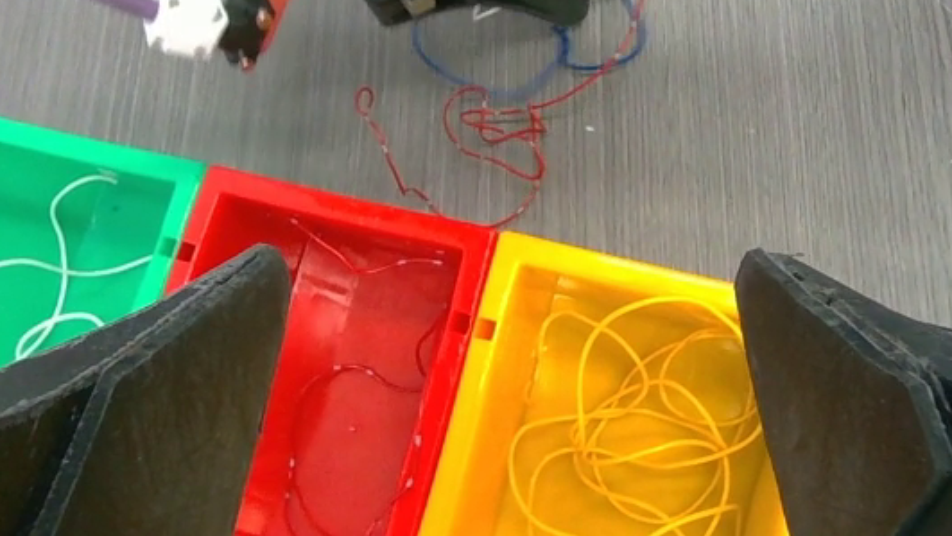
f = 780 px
L/R offset from the gripper to the yellow bin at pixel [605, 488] (cm; count right as positive): +3
the yellow bin z distance from camera (cm): 32
